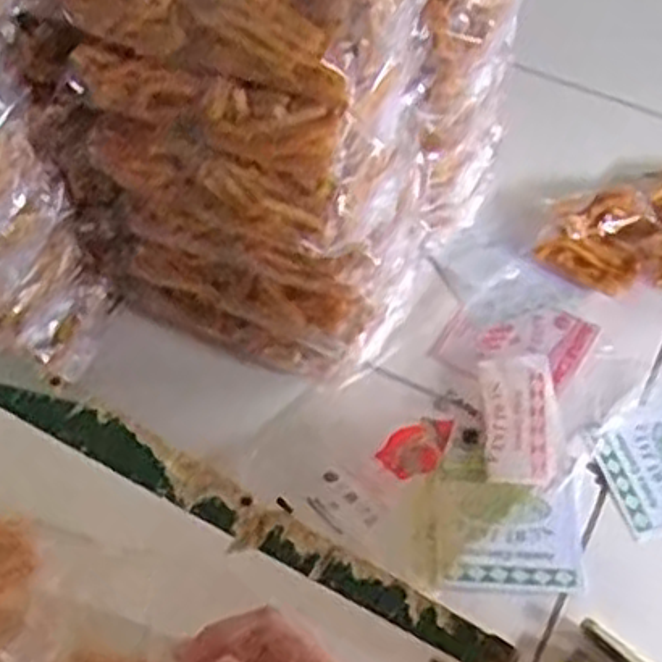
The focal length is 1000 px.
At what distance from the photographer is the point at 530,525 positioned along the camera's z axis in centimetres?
68.0

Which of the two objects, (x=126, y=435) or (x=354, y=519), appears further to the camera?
(x=354, y=519)

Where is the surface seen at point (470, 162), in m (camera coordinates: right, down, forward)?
(0.111, -0.134, 0.789)

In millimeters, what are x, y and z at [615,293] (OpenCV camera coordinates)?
(226, -30, 787)

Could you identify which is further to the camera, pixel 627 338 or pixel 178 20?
pixel 627 338

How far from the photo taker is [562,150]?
1062mm

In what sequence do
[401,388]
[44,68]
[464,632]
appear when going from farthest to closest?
1. [401,388]
2. [44,68]
3. [464,632]

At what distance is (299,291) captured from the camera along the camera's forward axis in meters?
0.68

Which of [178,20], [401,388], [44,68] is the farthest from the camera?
[401,388]

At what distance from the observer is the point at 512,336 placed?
78.0 cm

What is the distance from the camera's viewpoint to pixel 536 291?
804 millimetres

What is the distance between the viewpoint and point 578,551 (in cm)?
67.4

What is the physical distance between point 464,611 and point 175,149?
0.34 meters

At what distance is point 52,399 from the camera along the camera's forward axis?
0.53 m

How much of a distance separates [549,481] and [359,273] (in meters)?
0.20

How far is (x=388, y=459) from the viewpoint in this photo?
2.297 feet

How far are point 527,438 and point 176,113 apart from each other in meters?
0.33

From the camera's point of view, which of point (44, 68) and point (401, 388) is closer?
point (44, 68)

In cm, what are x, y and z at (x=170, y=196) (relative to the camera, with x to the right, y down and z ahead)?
(-10.0, -8.4, 62.3)

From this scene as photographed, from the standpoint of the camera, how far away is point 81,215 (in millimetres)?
707

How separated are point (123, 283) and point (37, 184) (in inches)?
4.79

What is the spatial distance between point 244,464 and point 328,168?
0.757ft

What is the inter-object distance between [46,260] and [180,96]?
0.18 metres
